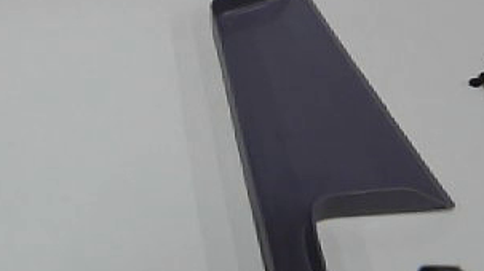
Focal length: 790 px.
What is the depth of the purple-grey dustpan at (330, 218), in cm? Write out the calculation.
Actual size ≈ 11.8 cm
Edges: (258, 234), (447, 193)
Apparent size = √((447 − 258)² + (234 − 193)²) = 193 px
Distance from the camera = focal length × actual size ÷ apparent size = 790 × 11.8 ÷ 193 = 48.3 cm
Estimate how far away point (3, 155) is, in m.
0.496
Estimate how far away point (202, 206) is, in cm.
46.7
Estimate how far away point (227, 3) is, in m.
0.578
